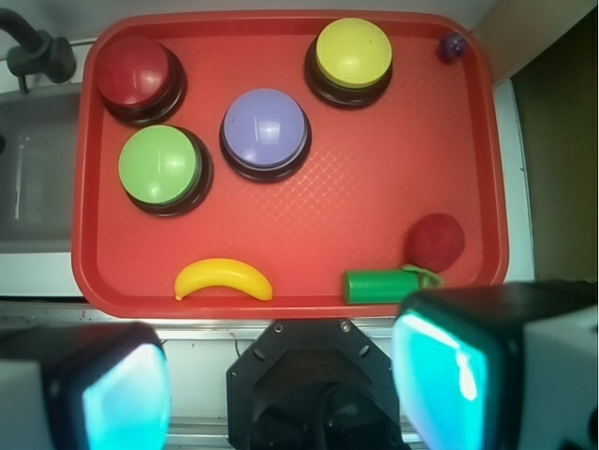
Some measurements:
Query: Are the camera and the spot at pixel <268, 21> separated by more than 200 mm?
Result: Yes
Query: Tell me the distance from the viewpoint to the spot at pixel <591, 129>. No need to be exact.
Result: 225 mm
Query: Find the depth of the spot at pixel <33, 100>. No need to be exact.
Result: 307 mm
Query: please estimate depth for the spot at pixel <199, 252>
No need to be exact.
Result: 290 mm
